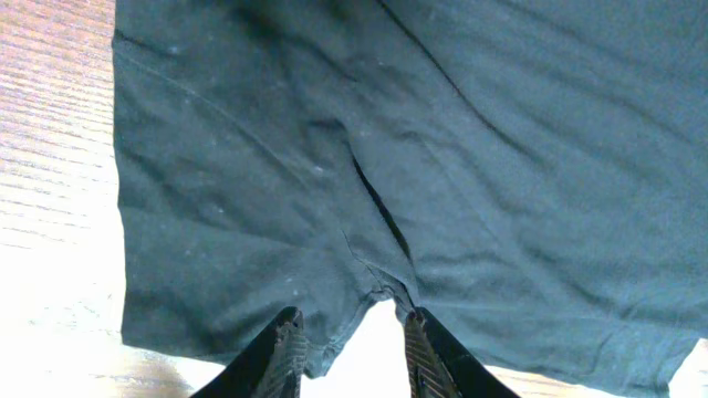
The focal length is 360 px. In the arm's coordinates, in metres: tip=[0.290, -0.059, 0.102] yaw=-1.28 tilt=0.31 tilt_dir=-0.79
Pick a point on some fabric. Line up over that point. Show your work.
Fabric: pixel (434, 154)
Going straight down, the gripper lands at: (298, 198)
Gap right in the picture ≈ 0.081 m
Gap up in the picture ≈ 0.022 m
Picture right, in the arm's axes = (cos(yaw), sin(yaw)) = (cos(-1.28), sin(-1.28)) = (0.287, -0.958)
Picture up, in the arm's axes = (-sin(yaw), cos(yaw)) = (0.958, 0.287)
Move = gap right * picture right + gap up * picture up = 0.081 * (0.287, -0.958) + 0.022 * (0.958, 0.287) = (0.044, -0.071) m
Goal = tip + move = (0.290, -0.059) + (0.044, -0.071) = (0.334, -0.130) m
Length of the move = sqrt(0.044^2 + (-0.071)^2) = 0.084 m
Lined up before moving (within 0.02 m)? 0.084 >= 0.02, so no
